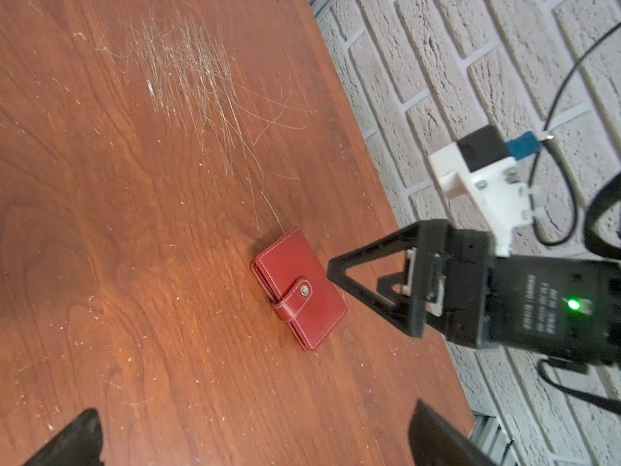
[INFO] d(the point at <338, 68>, the point at <278, 86>) (m): 0.225
[INFO] the point at <186, 199> vs the point at <278, 86> farther: point at <278, 86>
[INFO] the point at <145, 124> vs the point at <556, 265> depth delta (m): 0.063
[INFO] the point at <12, 183> camera distance (m): 0.184
[INFO] closest to lens, the point at <11, 99> or the point at <338, 68>: point at <11, 99>
[INFO] 3D distance between the point at <12, 183> and the point at <186, 199> (m): 0.129
[INFO] spatial distance the point at <556, 265> to the point at <11, 99> (m): 0.373
